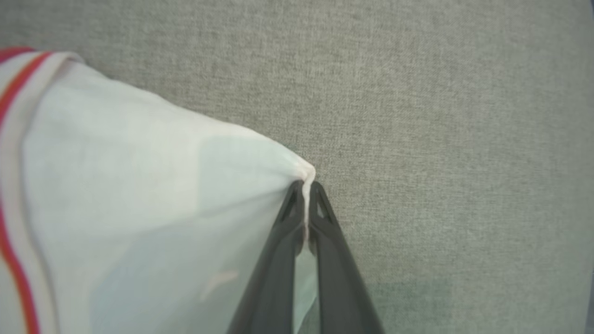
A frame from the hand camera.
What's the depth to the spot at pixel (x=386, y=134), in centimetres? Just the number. 10.1
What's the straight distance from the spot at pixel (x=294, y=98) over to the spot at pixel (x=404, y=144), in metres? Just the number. 0.054
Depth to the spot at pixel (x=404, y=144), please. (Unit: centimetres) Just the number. 10.3
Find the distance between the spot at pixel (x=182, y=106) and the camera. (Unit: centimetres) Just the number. 8.5
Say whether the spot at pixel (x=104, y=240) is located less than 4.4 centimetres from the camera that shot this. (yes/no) no
